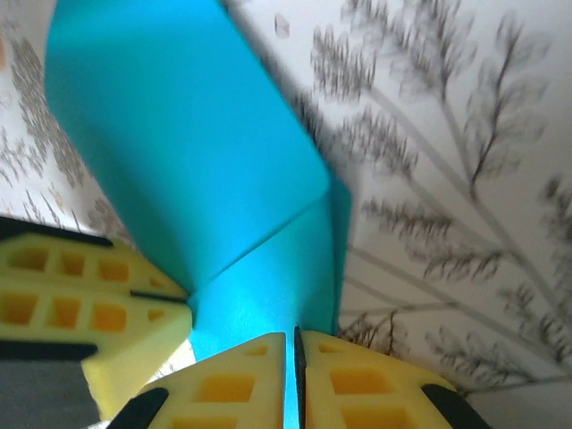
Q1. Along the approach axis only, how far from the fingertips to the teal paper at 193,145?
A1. 32 millimeters.

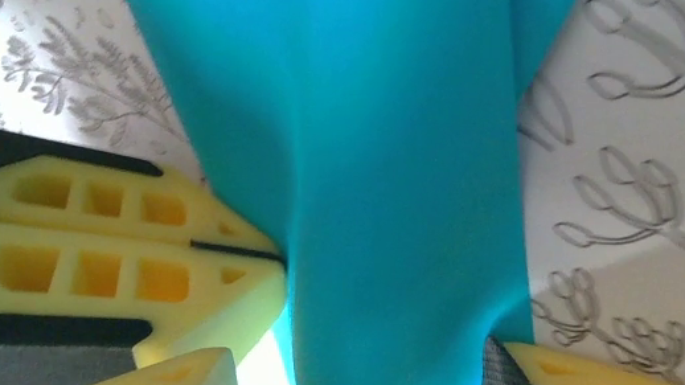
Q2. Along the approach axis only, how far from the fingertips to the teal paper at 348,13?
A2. 17 millimeters.

